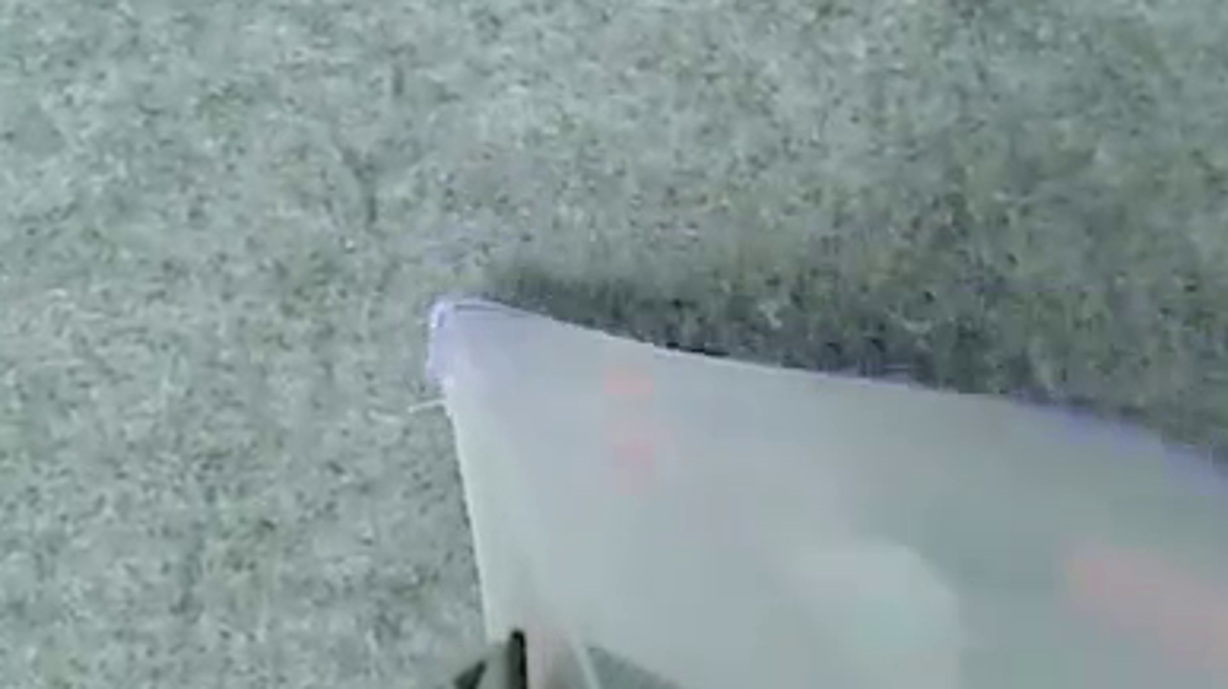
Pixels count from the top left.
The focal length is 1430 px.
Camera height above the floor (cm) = 29.0
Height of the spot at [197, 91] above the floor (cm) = 0.0
